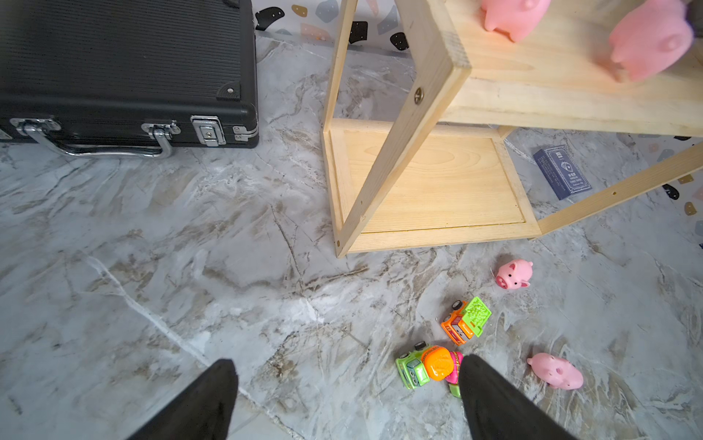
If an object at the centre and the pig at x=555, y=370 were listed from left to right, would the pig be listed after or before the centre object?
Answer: After
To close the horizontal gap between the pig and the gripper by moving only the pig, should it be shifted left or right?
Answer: Left
